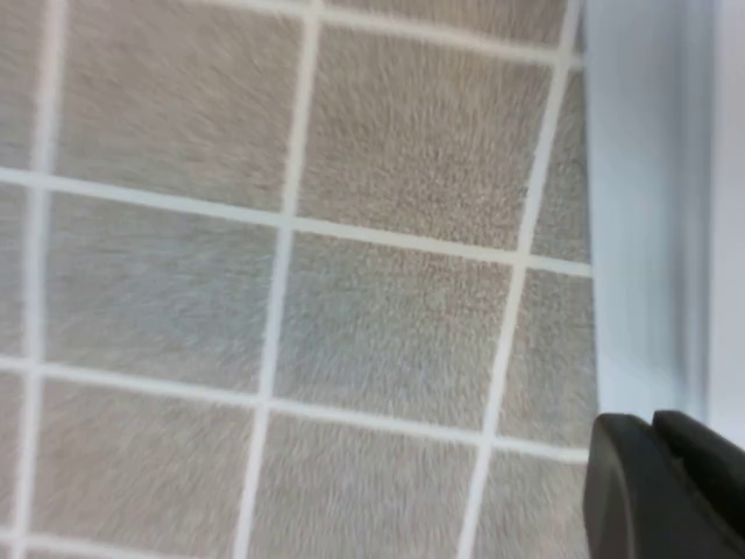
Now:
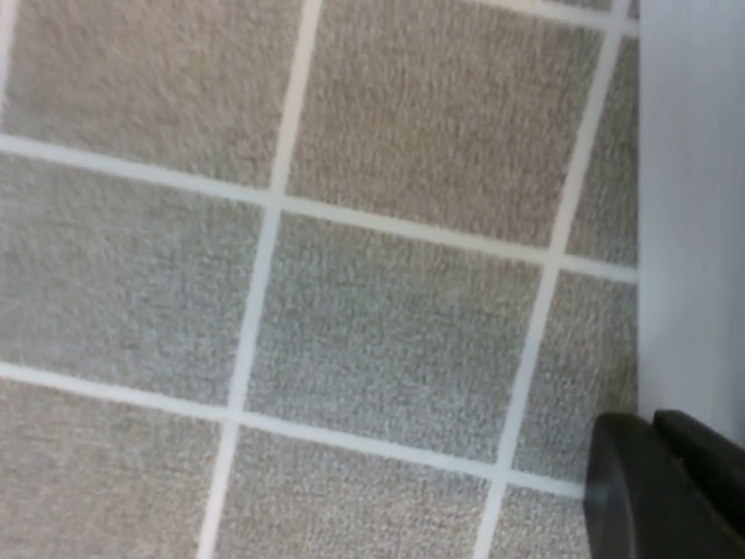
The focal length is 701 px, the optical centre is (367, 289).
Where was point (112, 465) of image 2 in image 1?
[166, 447]
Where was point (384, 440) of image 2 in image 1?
[389, 417]
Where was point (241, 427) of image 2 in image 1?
[271, 412]
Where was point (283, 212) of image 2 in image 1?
[294, 231]
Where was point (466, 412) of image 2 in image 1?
[455, 391]
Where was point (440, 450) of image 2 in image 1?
[436, 423]
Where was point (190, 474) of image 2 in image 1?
[230, 452]
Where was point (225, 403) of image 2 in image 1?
[256, 392]
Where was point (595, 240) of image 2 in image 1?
[554, 242]
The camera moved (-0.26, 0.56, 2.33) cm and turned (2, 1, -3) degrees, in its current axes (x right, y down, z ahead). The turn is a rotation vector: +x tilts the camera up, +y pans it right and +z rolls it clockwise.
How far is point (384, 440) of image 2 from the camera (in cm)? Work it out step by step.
Same point in image 1: (389, 417)
Lens distortion: small
Corrected for the turn = (389, 417) rotated by (-2, -1, 3) degrees = (369, 443)
Disparity in x = 369 − 384 = -15 px
Pixels from centre = 369 − 367 = 2 px
Depth = (focal length × move right − pixels from centre × move ahead) / disparity = (701 × (-0.26) − 2 × 2.33) / (-15) = (-182.26 − 4.66) / (-15) = -186.92 / (-15) = 12.5 cm
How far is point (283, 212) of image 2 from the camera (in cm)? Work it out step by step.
Same point in image 1: (294, 231)
Lens distortion: small
Corrected for the turn = (294, 231) rotated by (-2, -1, 3) degrees = (284, 251)
Disparity in y = 251 − 212 = 39 px
Pixels from centre = 251 − 289 = -38 px
Depth = (focal length × move down − pixels from centre × move ahead) / disparity = (701 × 0.56 − (-38) × 2.33) / 39 = (392.56 − (-88.54)) / 39 = 481.1 / 39 = 12.3 cm
